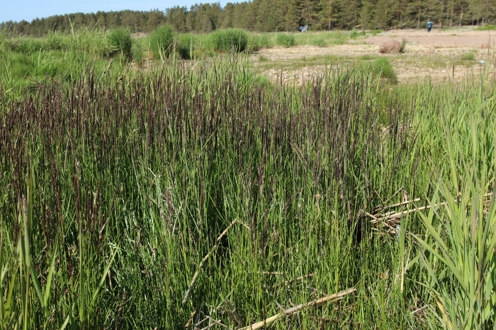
Q: What's the range from the camera to the point at column 133, row 141?
A: Somewhere near 247 centimetres.
Q: What's the range from the camera to the dry reed stem at column 204, row 260?
A: Somewhere near 203 centimetres.
Q: What's the range from the camera to the point at column 350, row 270?
A: Somewhere near 220 centimetres.
Q: What's the range from the camera to the point at column 259, row 268?
A: Somewhere near 201 centimetres.
Q: What's the range from the camera to the point at column 96, row 182?
A: Somewhere near 235 centimetres.
Q: I need the actual distance from the dry reed stem at column 204, row 260 to the point at column 133, row 141, not the on-screen one.
A: 72 centimetres
Q: Estimate, in the real 3D scene, the distance from the point at column 259, row 268 to the point at column 350, row 270.
A: Estimated: 41 centimetres.
